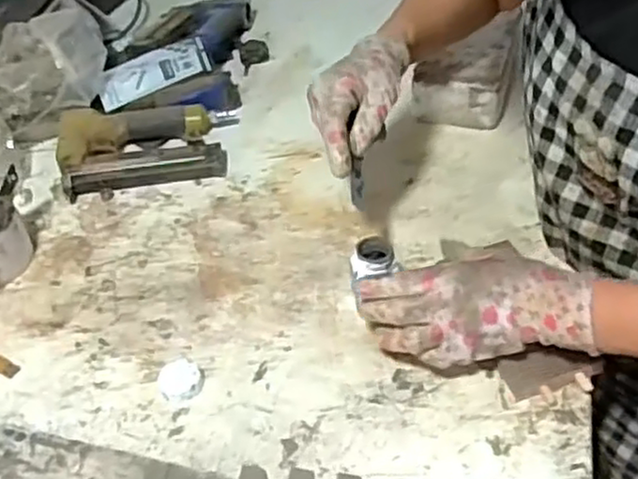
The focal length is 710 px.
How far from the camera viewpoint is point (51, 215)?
31.33 inches

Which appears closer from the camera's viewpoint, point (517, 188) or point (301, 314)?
point (301, 314)

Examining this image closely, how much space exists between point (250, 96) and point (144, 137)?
15.6cm

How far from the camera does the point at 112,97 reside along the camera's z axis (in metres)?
0.906

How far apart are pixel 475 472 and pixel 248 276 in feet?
0.930

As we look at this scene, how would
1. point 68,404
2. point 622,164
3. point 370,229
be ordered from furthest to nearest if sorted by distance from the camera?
point 370,229 → point 68,404 → point 622,164

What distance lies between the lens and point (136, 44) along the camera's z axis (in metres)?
0.979

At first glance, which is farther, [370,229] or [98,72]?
[98,72]

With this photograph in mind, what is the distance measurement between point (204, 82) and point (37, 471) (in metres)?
0.526

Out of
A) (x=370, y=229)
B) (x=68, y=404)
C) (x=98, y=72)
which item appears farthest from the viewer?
(x=98, y=72)

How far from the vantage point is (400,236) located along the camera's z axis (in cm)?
71.9

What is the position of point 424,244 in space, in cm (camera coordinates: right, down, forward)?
(10.4, 0.5, 70.5)

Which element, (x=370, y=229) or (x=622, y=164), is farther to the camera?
(x=370, y=229)

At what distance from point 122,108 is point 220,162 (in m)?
0.182

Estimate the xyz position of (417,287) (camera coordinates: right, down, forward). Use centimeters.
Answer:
(7.7, 3.7, 55.3)

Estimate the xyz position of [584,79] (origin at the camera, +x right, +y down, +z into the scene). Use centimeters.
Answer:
(20.1, -12.1, 53.5)

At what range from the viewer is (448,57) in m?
0.841

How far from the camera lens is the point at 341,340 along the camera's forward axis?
625 mm

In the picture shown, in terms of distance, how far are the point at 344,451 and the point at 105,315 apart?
0.272 metres

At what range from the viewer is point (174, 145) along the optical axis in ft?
2.844

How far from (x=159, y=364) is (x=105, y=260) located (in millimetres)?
158

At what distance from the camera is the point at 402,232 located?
723 millimetres

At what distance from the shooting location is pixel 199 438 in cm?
57.1
